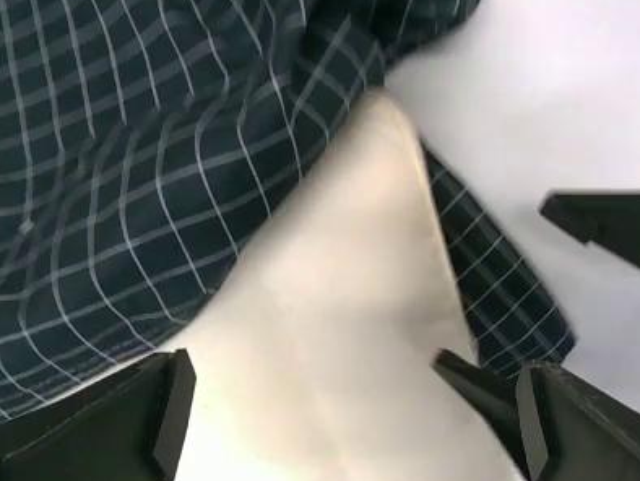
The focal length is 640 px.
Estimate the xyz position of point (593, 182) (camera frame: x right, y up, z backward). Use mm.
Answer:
(157, 33, -359)

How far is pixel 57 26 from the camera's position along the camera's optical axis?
0.347 m

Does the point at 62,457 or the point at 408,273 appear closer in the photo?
the point at 62,457

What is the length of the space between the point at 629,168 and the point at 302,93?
0.211 meters

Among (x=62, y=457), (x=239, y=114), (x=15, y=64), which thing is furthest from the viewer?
(x=15, y=64)

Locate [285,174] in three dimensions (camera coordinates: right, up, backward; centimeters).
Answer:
(-1.3, 2.5, -25.5)

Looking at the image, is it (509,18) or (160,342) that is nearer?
(160,342)

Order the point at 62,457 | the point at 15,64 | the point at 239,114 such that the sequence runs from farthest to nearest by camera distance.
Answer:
the point at 15,64 → the point at 239,114 → the point at 62,457

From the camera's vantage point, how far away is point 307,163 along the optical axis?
0.261 m

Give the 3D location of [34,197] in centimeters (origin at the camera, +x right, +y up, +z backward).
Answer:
(-13.8, 2.0, -32.6)

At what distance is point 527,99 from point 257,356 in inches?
8.31

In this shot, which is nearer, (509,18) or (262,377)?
(262,377)

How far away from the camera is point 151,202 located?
0.253 meters

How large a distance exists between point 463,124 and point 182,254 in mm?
186

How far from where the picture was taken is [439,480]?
276 mm

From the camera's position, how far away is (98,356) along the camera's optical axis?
0.263 m

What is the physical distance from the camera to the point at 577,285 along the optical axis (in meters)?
0.358

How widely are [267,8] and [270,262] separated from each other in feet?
0.359

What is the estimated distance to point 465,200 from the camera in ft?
1.151

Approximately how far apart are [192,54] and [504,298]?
8.02 inches

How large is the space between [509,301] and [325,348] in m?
0.128

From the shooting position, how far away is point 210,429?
27.6cm

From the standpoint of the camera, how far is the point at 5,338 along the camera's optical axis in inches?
10.55
